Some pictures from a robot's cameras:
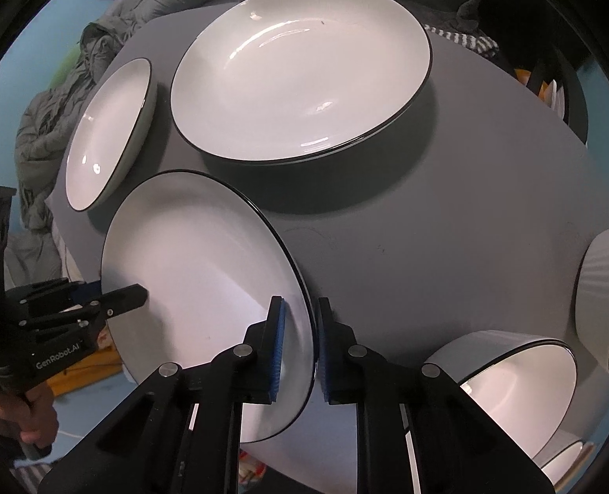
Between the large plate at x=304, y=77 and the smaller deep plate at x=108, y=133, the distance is 22.6 cm.
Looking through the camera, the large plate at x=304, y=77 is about 12.7 cm away.
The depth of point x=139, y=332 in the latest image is 14.1 cm.
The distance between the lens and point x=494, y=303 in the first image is 11.0 cm.
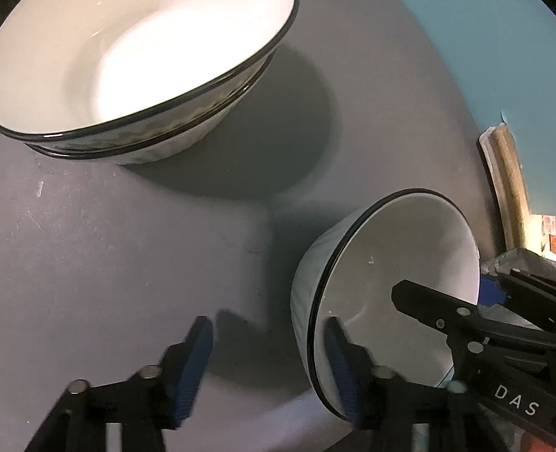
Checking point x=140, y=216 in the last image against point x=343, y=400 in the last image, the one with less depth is point x=343, y=400 in the last image.
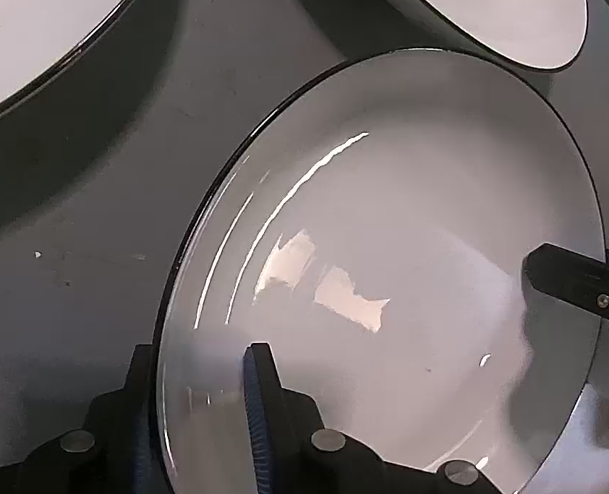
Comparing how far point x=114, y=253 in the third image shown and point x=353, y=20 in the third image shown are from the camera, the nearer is point x=114, y=253 in the third image shown.
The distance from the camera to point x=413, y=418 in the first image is 5.4 cm.
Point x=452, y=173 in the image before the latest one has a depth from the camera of 19.1 cm.
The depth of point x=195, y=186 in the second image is 13.0 cm.
